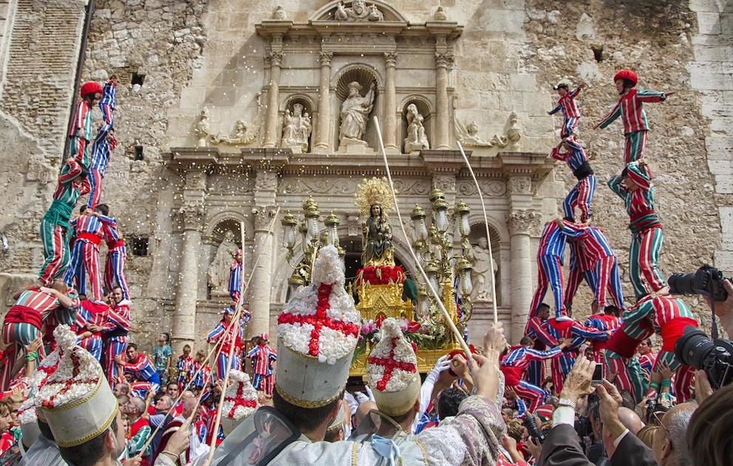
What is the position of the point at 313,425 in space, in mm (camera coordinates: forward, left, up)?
(2026, 167, -602)

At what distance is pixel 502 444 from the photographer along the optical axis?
3471mm

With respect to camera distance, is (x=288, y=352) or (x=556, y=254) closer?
(x=288, y=352)

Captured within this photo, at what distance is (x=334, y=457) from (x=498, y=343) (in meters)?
1.11

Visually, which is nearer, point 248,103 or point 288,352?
point 288,352

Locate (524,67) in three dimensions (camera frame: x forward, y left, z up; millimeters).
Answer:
(14975, -3674, 3846)

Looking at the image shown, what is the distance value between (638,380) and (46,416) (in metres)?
5.82

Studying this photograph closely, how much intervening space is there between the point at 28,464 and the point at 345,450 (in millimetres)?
1826

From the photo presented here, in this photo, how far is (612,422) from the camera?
107 inches

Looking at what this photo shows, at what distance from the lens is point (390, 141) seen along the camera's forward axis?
46.8ft

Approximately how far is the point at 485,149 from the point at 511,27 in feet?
10.9

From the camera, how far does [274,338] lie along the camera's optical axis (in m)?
13.1

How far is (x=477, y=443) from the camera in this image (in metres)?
1.97

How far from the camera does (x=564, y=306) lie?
27.8 feet

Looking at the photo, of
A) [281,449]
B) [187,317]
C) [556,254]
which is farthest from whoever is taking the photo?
[187,317]

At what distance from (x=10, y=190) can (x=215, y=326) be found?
5.69m

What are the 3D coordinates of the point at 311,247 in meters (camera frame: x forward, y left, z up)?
(9.20, 0.78, -0.21)

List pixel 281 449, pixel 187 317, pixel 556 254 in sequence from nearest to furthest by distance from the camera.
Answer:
pixel 281 449, pixel 556 254, pixel 187 317

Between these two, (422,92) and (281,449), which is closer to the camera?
(281,449)

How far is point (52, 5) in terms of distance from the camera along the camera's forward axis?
15342 mm

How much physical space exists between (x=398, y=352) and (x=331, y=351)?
2.51 feet

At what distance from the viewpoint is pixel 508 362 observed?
7204mm

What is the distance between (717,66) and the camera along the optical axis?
1500 centimetres
